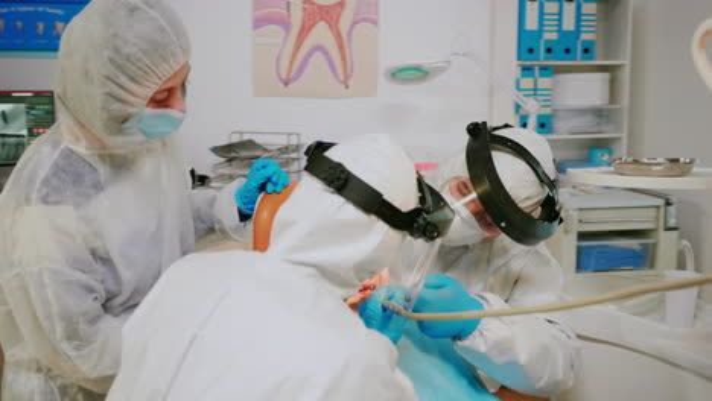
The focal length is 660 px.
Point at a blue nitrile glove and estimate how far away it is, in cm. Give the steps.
Location: (446, 301)
Endpoints: (429, 277), (463, 337)
Size in the image = √((463 − 429)² + (337 − 277)²) = 69 px
True size ≈ 14.0 cm
Depth = focal length × true size / size in the image = 660 × 14.0 / 69 = 133.9 cm
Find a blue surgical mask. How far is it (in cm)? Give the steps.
Location: (158, 122)
Endpoints: (137, 125), (184, 117)
Size in the image = √((184 − 137)² + (125 − 117)²) = 48 px
True size ≈ 10.4 cm
Depth = focal length × true size / size in the image = 660 × 10.4 / 48 = 143.0 cm
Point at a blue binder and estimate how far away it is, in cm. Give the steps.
Location: (545, 97)
Endpoints: (543, 132), (545, 66)
Size in the image = √((545 − 543)² + (132 − 66)²) = 66 px
True size ≈ 29.1 cm
Depth = focal length × true size / size in the image = 660 × 29.1 / 66 = 291.0 cm
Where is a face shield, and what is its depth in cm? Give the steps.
Location: (390, 214)
Endpoints: (309, 146), (435, 254)
Size in the image = √((435 − 309)² + (254 − 146)²) = 166 px
True size ≈ 28.1 cm
Depth = focal length × true size / size in the image = 660 × 28.1 / 166 = 111.7 cm
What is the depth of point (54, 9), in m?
2.723
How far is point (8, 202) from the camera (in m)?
1.325
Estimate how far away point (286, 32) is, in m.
2.841
